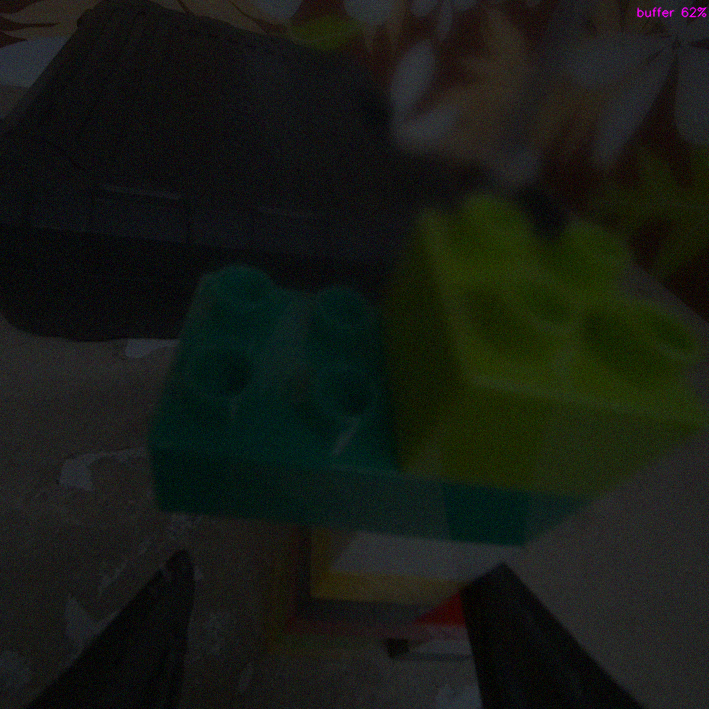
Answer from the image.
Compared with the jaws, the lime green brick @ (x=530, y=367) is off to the right.
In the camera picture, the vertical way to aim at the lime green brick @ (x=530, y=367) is up.
